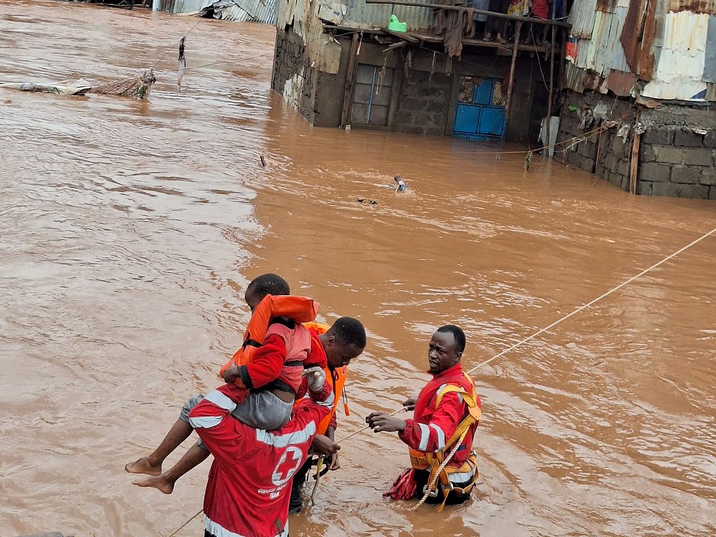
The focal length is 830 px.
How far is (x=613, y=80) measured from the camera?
15867 millimetres

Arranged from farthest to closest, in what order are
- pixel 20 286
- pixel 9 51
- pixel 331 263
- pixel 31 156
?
1. pixel 9 51
2. pixel 31 156
3. pixel 331 263
4. pixel 20 286

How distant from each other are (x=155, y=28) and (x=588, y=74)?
24.2 m

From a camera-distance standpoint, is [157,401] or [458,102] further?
[458,102]

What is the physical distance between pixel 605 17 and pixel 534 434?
1256 cm

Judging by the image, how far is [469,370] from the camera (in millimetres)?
6938

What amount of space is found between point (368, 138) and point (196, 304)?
11.4 metres

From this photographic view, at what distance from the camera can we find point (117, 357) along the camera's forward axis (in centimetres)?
642

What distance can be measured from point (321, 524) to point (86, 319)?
336 cm

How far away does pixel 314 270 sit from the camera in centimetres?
890

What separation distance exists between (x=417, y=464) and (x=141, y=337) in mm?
3041

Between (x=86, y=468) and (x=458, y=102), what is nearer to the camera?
(x=86, y=468)

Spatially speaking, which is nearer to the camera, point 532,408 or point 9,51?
point 532,408

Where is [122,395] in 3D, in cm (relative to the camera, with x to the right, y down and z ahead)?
(-166, 89, 583)

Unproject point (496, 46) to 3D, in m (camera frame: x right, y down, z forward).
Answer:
(3.08, -4.91, 18.36)

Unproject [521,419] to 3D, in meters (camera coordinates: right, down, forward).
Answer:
(1.22, 1.12, 6.18)

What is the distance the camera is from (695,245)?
38.5 feet

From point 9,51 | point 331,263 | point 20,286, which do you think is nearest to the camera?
point 20,286

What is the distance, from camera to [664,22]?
14.4m

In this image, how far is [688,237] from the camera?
12.2 m

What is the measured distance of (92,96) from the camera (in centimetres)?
1928

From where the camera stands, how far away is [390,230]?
425 inches

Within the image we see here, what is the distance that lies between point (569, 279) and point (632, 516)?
189 inches
